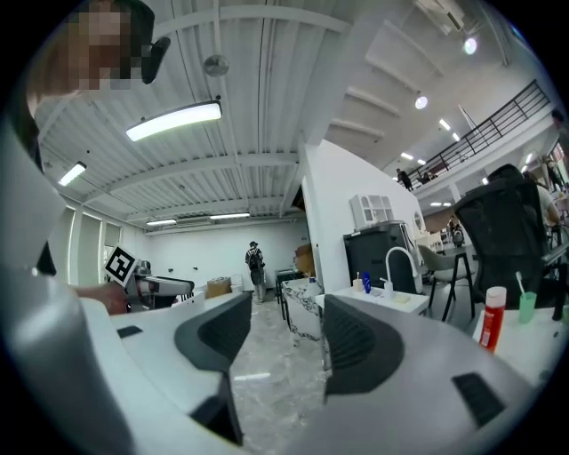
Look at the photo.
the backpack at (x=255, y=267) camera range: 12 ft
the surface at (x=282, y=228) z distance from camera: 16 ft
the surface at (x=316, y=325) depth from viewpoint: 5 ft
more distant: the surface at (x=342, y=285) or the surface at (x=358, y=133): The surface at (x=358, y=133)
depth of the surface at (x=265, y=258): 15 ft
